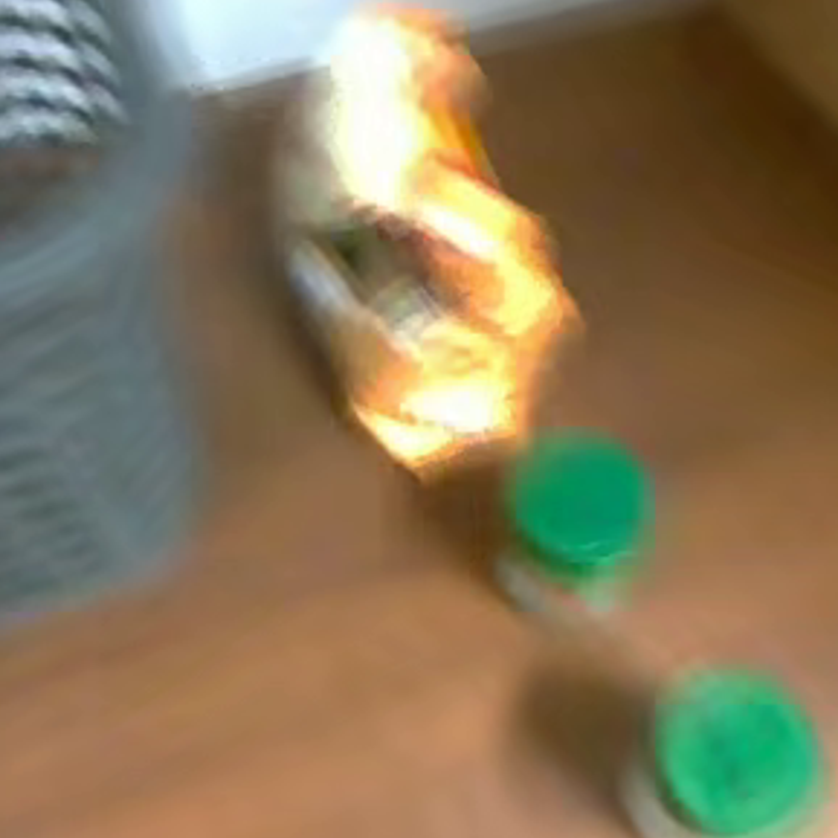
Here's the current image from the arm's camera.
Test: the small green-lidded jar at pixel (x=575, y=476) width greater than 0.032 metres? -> yes
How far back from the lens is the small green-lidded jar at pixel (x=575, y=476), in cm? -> 44 centimetres
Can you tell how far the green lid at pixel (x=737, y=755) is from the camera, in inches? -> 15 inches
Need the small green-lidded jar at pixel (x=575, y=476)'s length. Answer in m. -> 0.10 metres
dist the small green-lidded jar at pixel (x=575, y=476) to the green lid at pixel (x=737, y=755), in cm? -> 14 centimetres
